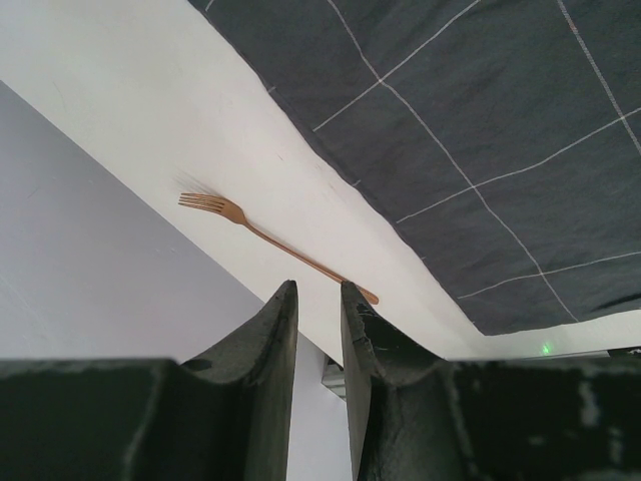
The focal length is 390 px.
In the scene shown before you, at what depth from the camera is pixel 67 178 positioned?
1.389 ft

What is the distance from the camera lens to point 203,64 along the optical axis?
0.268 metres

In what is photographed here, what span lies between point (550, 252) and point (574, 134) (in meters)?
0.096

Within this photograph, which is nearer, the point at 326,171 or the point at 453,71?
the point at 453,71

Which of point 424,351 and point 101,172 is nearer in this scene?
point 424,351

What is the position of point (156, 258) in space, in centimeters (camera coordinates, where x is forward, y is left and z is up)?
(46.8, 20.1, -2.0)

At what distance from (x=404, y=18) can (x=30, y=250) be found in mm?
399

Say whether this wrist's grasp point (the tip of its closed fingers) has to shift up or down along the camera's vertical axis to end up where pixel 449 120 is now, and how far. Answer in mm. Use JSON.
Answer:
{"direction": "up", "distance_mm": 90}

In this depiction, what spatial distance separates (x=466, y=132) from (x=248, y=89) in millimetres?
148

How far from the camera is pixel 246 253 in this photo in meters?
0.414

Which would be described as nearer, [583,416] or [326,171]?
[583,416]

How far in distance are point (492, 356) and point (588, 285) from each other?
0.143 m

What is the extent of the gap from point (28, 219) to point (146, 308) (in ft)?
0.482

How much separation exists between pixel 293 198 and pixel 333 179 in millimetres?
45

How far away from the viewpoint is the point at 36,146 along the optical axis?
0.411 meters

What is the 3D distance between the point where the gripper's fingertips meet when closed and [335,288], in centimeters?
25.8

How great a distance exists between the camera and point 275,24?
0.227 metres

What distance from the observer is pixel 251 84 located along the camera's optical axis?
26.7 centimetres

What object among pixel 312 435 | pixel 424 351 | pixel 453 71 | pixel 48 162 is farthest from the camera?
pixel 312 435

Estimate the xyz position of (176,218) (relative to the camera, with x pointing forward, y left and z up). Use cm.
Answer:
(41.2, 15.5, 2.4)

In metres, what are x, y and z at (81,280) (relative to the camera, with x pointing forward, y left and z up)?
(0.405, 0.254, -0.041)

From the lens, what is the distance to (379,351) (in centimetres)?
8.1

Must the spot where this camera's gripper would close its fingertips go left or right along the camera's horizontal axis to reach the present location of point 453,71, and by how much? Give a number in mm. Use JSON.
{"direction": "right", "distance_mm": 72}

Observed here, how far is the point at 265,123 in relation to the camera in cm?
28.7

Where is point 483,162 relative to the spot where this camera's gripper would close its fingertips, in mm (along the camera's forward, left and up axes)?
(94, -102, 68)

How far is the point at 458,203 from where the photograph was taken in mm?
272

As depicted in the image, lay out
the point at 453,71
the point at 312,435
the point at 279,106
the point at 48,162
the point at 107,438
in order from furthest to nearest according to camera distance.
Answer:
1. the point at 312,435
2. the point at 48,162
3. the point at 279,106
4. the point at 453,71
5. the point at 107,438
